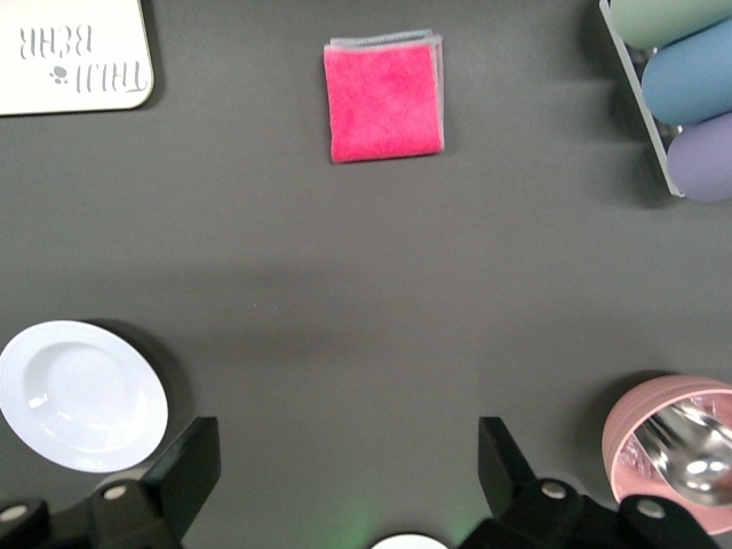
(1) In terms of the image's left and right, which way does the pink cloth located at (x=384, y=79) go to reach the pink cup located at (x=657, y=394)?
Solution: right
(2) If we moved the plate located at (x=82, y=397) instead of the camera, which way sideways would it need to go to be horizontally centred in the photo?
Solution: right
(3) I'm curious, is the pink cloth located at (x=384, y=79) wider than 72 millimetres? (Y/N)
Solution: Y
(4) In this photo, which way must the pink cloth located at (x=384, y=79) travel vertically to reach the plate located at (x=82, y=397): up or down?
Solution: down
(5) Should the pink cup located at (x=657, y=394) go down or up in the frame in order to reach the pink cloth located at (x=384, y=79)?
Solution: up
